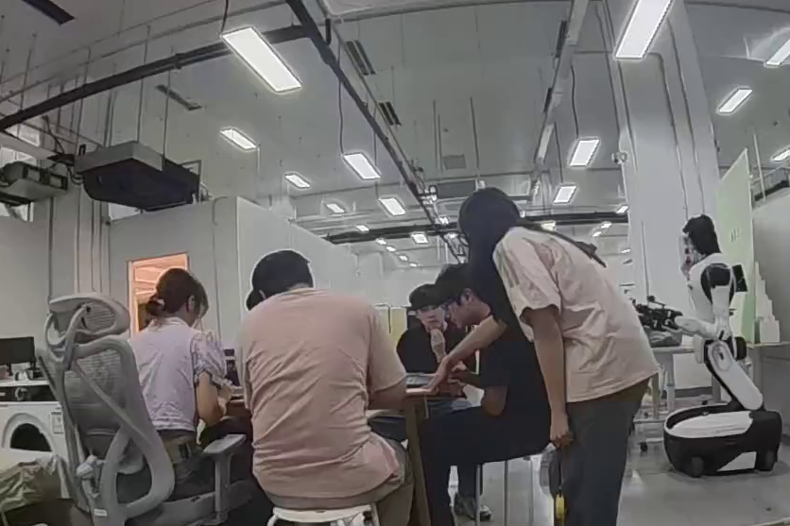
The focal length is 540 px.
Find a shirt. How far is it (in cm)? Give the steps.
Location: (317, 353)
Edge pixels: (310, 289), (341, 499)
Span in pixels = √((341 − 310)² + (499 − 289)²) = 212 px
Physical span ≈ 62.2 cm
Depth = focal length × physical span ÷ span in pixels = 540 × 62.2 ÷ 212 = 158.4 cm
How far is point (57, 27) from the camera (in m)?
3.774
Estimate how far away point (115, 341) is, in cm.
140.1
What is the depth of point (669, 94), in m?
4.781
